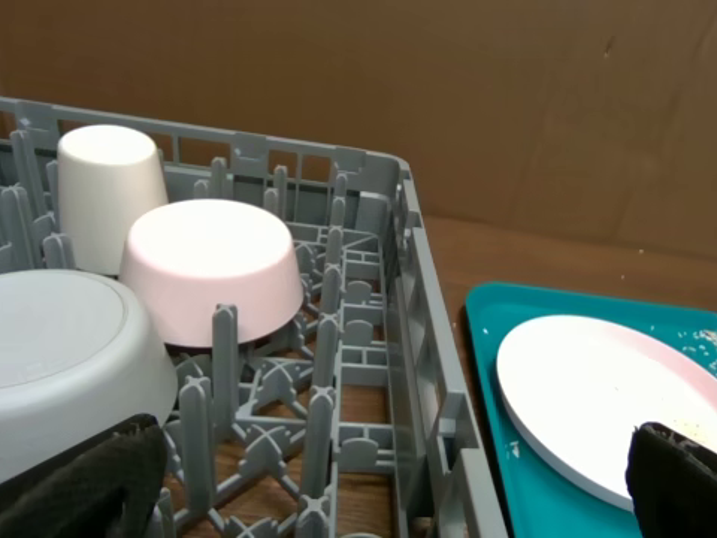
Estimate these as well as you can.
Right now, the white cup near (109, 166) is 289 mm from the gripper tips.
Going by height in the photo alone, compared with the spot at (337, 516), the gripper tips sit higher.
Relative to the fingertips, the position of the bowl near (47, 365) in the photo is higher.
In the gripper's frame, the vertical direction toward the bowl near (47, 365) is down.
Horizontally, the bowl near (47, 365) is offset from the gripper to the left.
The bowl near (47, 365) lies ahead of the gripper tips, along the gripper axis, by 87 mm.
